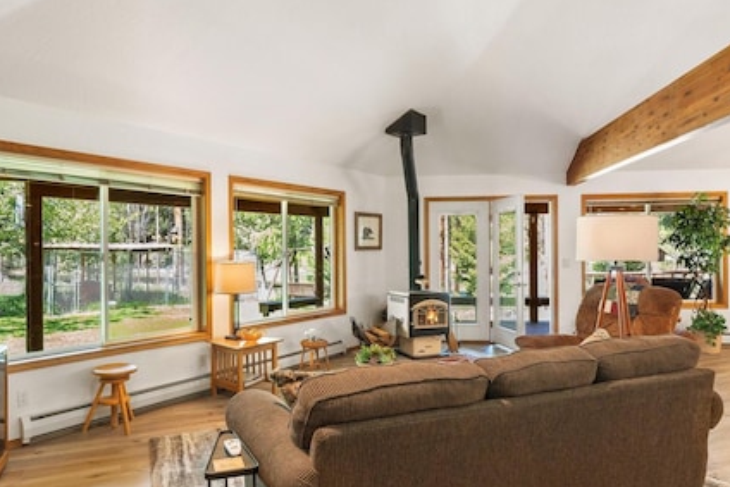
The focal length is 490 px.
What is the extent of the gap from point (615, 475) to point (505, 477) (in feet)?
2.06

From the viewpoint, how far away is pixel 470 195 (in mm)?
7012

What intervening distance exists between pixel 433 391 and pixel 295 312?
424 centimetres

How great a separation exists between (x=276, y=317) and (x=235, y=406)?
3456 mm

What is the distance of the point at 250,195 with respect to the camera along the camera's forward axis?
538cm

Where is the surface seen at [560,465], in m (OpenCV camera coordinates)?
(0.81, 0.92, 2.05)

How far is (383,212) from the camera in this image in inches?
276

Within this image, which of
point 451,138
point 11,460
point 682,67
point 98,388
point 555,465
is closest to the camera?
point 555,465

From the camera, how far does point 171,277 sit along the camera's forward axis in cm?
461

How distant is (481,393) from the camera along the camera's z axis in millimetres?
1924

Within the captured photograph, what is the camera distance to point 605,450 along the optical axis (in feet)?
7.05

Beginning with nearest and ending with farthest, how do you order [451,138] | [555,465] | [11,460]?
[555,465], [11,460], [451,138]

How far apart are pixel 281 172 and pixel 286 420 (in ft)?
12.9

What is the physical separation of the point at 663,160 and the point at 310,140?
4816mm

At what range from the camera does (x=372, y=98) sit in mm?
5226

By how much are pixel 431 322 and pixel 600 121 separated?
3.11 metres

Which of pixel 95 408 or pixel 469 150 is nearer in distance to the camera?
pixel 95 408

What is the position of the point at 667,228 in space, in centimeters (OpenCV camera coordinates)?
(420, -21, 698)

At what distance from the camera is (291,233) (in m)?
5.98

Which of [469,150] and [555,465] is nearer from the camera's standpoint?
[555,465]

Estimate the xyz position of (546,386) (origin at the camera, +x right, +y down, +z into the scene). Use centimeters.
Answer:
(74, 59, 204)

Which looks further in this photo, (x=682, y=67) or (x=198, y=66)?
(x=682, y=67)

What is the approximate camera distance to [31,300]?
3.73 m
